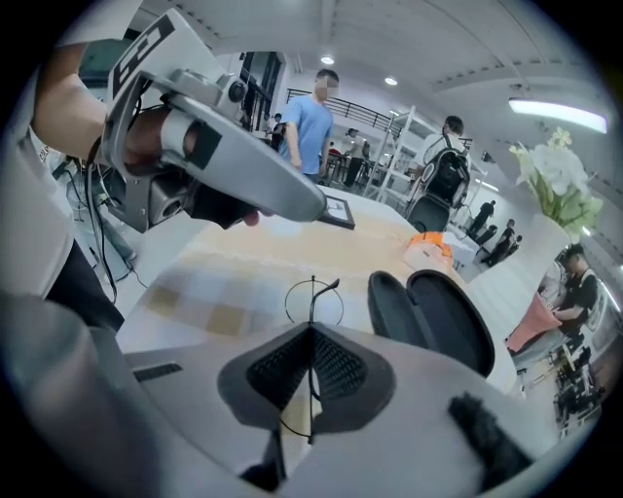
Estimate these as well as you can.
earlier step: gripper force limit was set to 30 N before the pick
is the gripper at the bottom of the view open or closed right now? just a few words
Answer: closed on something thin
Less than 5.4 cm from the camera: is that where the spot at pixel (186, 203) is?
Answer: No
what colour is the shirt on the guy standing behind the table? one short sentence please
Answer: his shirt is light blue.
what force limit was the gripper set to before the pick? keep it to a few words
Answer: 30 N
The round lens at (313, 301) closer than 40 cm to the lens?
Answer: Yes
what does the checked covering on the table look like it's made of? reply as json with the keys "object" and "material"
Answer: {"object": "checked table covering", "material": "fabric"}
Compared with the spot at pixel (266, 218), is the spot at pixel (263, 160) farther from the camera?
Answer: No
